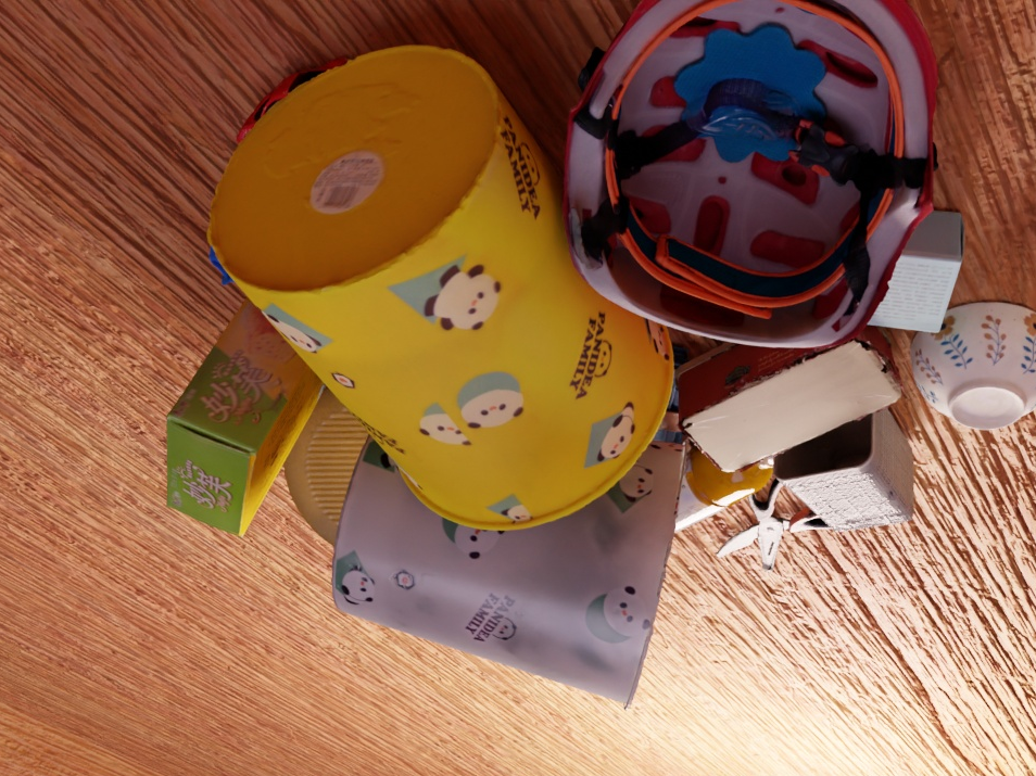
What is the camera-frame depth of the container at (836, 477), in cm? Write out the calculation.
Opposite edges: (785, 487), (907, 438)
True size across the view: about 11.5 cm
Apparent size = sqrt((907 - 785)^2 + (487 - 438)^2) = 131 px
Focal length: about 1000 px
Depth = focal length * true size / apparent size = 1000 * 11.5 / 131 = 87.8 cm
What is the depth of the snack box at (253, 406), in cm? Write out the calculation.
Opposite edges: (276, 330), (175, 510)
True size across the view: about 17.1 cm
Apparent size = sqrt((276 - 175)^2 + (510 - 330)^2) = 206 px
Depth = focal length * true size / apparent size = 1000 * 17.1 / 206 = 83.0 cm
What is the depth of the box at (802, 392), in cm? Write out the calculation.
Opposite edges: (681, 426), (890, 349)
True size across the view: about 17.7 cm
Apparent size = sqrt((890 - 681)^2 + (426 - 349)^2) = 223 px
Depth = focal length * true size / apparent size = 1000 * 17.7 / 223 = 79.4 cm
